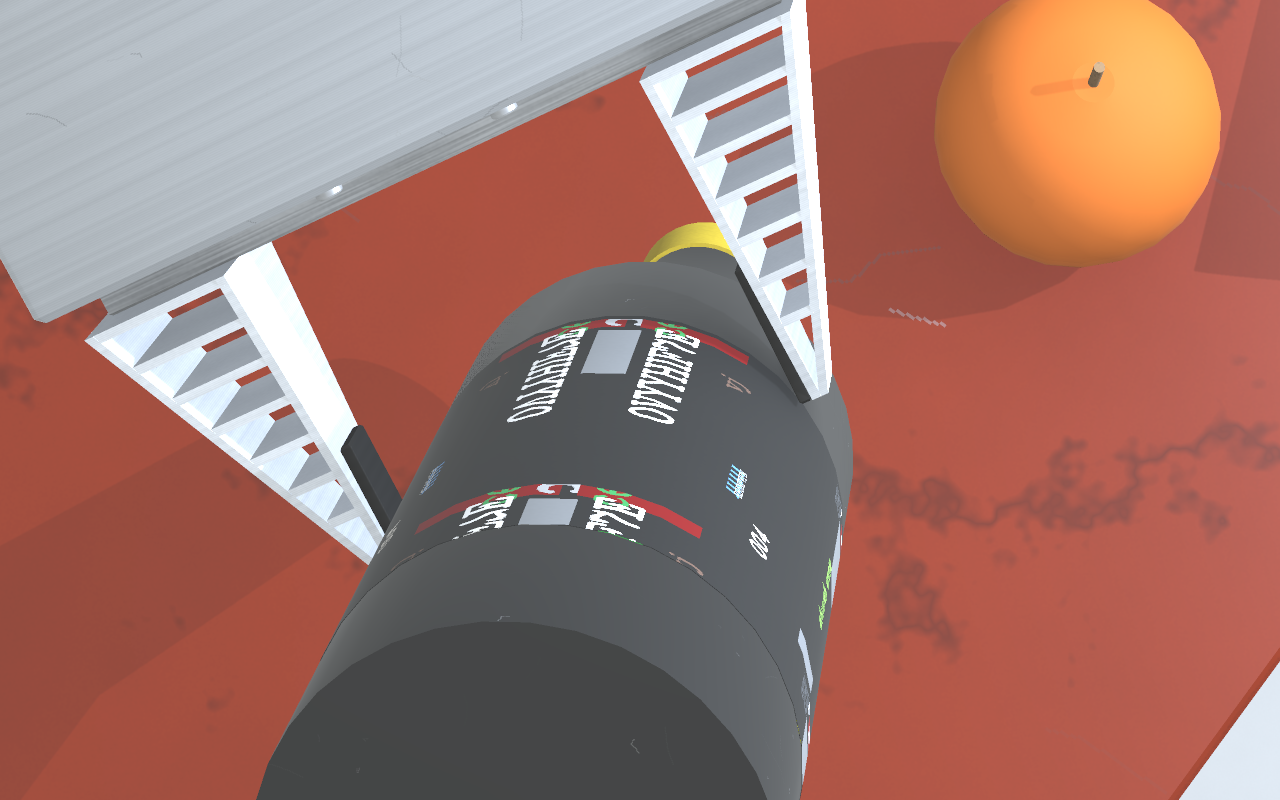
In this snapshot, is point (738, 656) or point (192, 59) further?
point (192, 59)

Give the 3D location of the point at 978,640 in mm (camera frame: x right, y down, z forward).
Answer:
(78, 55, 850)

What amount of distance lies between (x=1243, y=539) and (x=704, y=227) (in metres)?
0.155

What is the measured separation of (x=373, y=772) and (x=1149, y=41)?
0.367 meters

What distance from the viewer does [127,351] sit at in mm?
653

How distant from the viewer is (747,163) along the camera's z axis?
64.8 centimetres

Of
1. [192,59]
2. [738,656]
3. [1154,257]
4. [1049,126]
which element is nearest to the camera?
[738,656]

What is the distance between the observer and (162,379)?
655mm

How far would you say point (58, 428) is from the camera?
860mm

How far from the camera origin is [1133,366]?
866 millimetres

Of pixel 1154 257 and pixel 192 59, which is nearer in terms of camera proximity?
pixel 192 59

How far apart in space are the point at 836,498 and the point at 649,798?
0.144 metres

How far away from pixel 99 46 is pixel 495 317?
0.251m

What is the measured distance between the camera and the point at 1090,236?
2.723 feet

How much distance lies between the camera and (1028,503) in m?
0.858

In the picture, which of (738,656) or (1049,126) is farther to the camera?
(1049,126)

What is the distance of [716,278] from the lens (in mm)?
684

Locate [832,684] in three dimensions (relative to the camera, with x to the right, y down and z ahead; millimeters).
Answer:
(44, 65, 847)

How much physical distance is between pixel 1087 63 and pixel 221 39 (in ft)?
0.854

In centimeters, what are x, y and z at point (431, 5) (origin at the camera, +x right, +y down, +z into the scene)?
(-3.5, -6.6, 61.9)

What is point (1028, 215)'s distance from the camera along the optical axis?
2.719ft

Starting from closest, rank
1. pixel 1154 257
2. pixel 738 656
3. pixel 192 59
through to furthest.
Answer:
pixel 738 656 → pixel 192 59 → pixel 1154 257

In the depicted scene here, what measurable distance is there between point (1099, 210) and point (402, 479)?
0.172 metres
